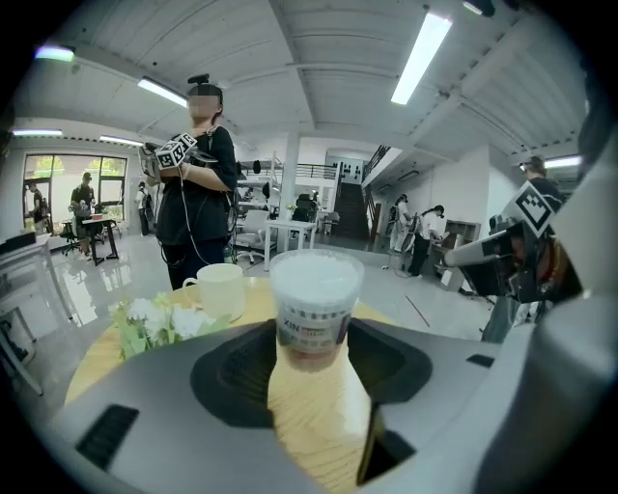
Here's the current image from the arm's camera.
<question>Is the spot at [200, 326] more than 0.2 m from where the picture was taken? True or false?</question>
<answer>False</answer>
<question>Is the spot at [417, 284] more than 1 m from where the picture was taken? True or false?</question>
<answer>True</answer>
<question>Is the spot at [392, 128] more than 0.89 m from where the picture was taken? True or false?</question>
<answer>True</answer>
